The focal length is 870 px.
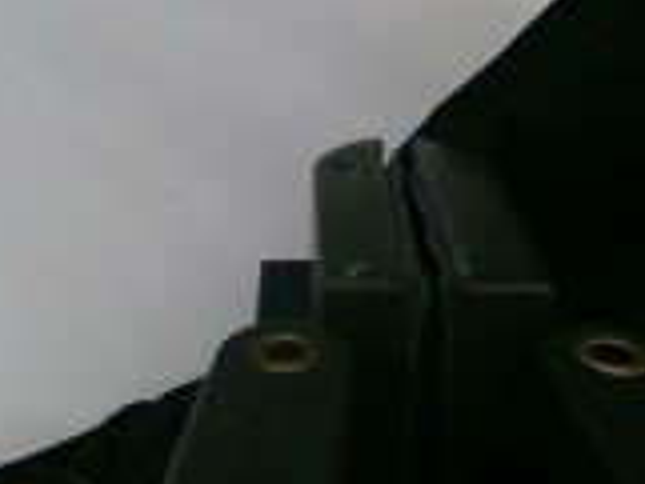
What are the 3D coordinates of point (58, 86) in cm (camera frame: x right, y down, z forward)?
(-5.0, -3.0, 16.2)

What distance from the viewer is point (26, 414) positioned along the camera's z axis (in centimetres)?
13.4

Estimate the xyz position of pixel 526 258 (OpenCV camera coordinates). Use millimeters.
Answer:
(19, 1, 81)

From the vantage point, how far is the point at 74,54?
6.48 inches

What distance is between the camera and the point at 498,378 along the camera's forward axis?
7.8 cm

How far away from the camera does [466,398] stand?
79 millimetres

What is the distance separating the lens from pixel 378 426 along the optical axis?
0.08m

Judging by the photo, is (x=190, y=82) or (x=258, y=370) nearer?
(x=258, y=370)

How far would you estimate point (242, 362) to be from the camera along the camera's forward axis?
0.07 m

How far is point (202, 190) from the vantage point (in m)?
0.15

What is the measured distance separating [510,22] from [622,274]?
0.06 metres

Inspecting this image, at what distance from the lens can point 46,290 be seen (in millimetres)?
143

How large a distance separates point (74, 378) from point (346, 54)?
76 mm

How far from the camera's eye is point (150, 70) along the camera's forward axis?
163 millimetres

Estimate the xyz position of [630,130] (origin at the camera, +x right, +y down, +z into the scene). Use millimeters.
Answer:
(44, -16, 125)

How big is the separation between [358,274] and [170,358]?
6.6 centimetres

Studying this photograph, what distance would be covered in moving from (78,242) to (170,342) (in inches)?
0.97

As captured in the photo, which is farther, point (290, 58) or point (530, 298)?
point (290, 58)

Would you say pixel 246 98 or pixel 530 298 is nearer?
pixel 530 298

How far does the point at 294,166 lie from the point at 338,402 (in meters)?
0.09
